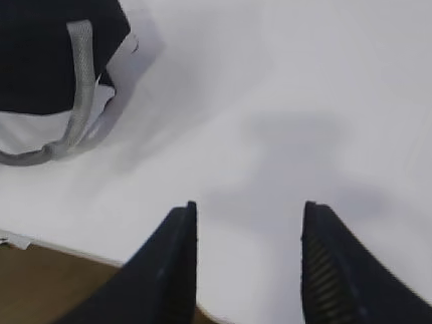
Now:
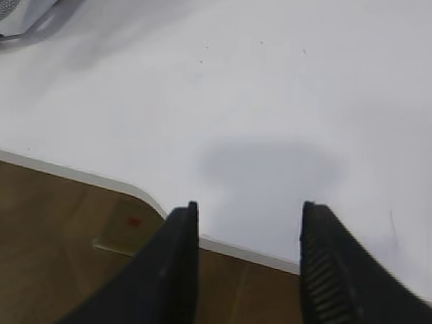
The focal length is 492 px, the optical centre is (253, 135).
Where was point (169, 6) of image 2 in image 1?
[192, 111]
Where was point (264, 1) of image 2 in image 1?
[270, 103]
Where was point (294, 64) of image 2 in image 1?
[295, 163]
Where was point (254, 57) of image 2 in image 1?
[262, 157]
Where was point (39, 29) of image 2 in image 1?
[90, 137]
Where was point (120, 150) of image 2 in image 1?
hidden
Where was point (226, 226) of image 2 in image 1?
[240, 310]
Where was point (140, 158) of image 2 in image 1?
hidden
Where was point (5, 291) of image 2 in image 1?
[47, 316]
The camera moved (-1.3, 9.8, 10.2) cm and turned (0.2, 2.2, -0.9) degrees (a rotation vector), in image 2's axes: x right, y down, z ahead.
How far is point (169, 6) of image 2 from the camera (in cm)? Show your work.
In image 1: (192, 111)
Lens distortion: small
Without the rotation = (192, 111) rotated by (-0.2, -2.2, 0.9) degrees = (173, 111)
Shift in y = 111 - 6 = 105 px
Pixels from centre = 111 - 135 = -24 px
Depth = (focal length * move down - pixels from centre * move ahead) / shift = (492 * 9.8 - (-24) * 10.2) / 105 = (4821.6 - (-244.8)) / 105 = 5066.4 / 105 = 48.3 cm
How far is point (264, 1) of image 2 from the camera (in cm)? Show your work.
In image 1: (270, 103)
Lens distortion: small
Without the rotation = (270, 103) rotated by (-0.2, -2.2, 0.9) degrees = (252, 105)
Shift in y = 105 - 1 = 104 px
Pixels from centre = 105 - 135 = -30 px
Depth = (focal length * move down - pixels from centre * move ahead) / shift = (492 * 9.8 - (-30) * 10.2) / 104 = (4821.6 - (-306)) / 104 = 5127.6 / 104 = 49.3 cm
